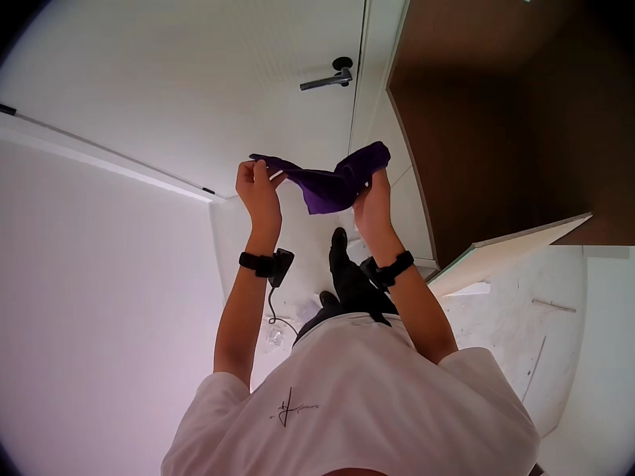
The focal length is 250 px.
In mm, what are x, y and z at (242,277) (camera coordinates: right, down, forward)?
(-127, 65, 399)

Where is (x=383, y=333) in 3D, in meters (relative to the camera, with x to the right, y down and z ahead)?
(0.120, 0.173, 0.409)

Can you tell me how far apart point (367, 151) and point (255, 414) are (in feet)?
1.520

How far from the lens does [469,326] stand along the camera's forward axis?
138.1cm

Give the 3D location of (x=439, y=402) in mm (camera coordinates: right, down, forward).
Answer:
(133, 177, 196)

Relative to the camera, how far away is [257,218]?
0.395 meters

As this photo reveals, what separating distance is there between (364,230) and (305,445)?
333 mm

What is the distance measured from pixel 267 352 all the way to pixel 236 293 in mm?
1321

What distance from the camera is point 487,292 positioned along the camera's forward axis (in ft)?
4.597

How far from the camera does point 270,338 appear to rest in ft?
4.859

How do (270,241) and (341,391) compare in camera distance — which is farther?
(270,241)

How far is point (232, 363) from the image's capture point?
1.234ft

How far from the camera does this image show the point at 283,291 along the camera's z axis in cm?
150.3

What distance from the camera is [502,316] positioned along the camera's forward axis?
1360 mm

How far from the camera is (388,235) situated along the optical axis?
1.277 ft

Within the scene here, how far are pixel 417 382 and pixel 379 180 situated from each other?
32.1 centimetres

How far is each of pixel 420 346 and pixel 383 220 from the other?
0.225 meters

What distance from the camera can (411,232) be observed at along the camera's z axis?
65.3 cm

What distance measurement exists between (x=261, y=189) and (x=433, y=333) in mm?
377
